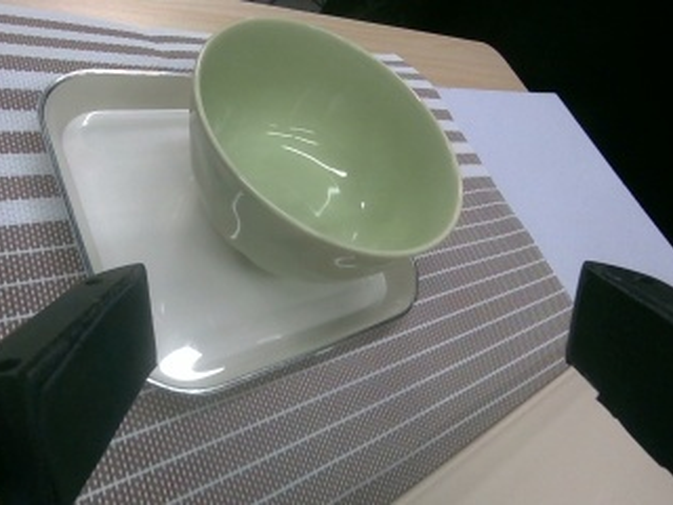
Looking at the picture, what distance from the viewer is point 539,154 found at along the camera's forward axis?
1.397 feet

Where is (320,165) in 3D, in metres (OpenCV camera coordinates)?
(-0.009, -0.047, 0.244)

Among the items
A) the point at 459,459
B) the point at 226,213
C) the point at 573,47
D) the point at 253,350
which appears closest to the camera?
the point at 226,213

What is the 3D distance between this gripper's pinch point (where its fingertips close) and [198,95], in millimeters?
85

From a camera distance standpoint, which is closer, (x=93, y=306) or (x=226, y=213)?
(x=93, y=306)

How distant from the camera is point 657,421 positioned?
7.4cm

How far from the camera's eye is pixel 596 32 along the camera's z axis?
1.086m

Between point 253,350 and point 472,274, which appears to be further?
point 472,274

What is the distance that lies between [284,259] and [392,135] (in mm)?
97

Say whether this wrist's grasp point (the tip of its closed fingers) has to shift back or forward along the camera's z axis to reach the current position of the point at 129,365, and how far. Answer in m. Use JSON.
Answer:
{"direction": "back", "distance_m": 0.036}

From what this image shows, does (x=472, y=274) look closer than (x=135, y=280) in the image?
No

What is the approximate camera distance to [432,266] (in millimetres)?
273

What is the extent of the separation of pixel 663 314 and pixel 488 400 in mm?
184

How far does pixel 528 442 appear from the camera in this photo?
0.238 meters

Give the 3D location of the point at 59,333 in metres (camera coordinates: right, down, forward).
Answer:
(-0.039, 0.012, 0.063)

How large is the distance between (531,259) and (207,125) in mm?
262

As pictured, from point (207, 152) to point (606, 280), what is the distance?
120 mm

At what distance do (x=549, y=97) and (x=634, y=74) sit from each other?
2.315 ft

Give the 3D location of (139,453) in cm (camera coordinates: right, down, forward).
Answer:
(-6.6, 6.8, 15.0)

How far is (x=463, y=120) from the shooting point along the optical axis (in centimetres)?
38.6

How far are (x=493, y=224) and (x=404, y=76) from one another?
0.149 metres

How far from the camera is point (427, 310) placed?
253mm

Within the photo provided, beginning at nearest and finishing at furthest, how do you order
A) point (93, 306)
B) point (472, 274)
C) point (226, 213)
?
point (93, 306), point (226, 213), point (472, 274)

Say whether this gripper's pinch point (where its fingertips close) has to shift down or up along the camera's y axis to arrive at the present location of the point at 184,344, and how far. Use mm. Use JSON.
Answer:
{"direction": "down", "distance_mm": 28}

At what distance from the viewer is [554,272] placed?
33.8 centimetres

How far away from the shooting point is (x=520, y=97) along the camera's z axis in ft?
1.549

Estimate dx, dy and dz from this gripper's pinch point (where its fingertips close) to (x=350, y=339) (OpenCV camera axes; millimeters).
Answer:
(2, 33, 100)
